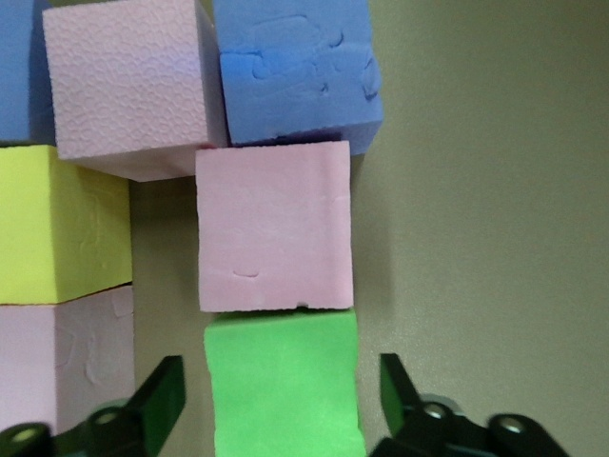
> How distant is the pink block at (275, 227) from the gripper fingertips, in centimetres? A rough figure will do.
6 cm
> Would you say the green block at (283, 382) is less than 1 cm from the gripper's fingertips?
No
